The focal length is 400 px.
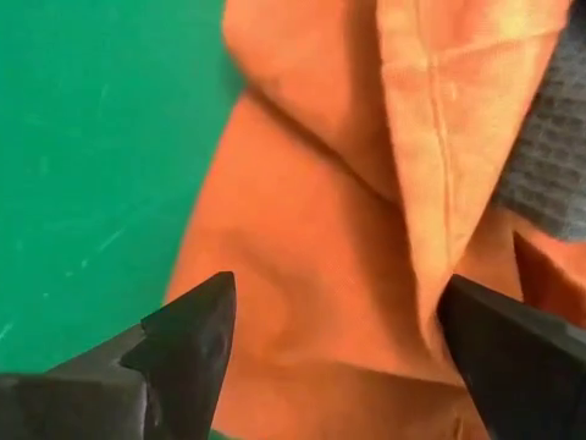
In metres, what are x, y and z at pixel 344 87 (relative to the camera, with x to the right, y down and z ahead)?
(0.017, -0.044, 0.130)

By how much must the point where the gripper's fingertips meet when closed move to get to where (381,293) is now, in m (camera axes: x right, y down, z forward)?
(0.016, 0.005, 0.019)

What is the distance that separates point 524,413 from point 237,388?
9.0cm

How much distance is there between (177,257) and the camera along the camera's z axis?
148 millimetres

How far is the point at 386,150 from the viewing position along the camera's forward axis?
12.7 centimetres

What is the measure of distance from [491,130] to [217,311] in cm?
8.4

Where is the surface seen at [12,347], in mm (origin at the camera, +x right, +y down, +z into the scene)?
(-107, 49, 152)

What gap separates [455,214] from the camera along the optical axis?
0.340 ft

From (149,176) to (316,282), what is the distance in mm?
77

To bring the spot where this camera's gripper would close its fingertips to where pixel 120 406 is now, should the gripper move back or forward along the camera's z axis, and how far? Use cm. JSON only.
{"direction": "back", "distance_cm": 5.8}

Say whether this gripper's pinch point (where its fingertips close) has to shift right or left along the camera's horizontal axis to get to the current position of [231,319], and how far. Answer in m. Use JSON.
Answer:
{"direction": "left", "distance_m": 0.028}

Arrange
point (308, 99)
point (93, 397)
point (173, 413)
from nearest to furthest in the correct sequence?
point (93, 397), point (173, 413), point (308, 99)

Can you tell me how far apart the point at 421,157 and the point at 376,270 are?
0.042m

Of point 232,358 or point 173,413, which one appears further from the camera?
point 232,358

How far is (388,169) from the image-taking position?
128 mm

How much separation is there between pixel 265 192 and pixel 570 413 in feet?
0.345

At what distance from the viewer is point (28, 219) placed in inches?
6.21

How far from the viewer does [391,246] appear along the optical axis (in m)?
0.131

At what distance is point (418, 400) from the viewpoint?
0.124 metres

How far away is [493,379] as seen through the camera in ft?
0.262

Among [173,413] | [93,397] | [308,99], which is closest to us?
[93,397]

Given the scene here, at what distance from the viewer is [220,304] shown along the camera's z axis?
89 mm

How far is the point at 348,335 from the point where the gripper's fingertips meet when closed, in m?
0.026

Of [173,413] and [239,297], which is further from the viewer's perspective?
[239,297]

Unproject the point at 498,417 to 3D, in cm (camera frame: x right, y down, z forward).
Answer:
(4.2, 4.0, 7.8)

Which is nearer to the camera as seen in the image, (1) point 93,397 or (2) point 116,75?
(1) point 93,397

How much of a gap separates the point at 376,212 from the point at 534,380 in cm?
7.4
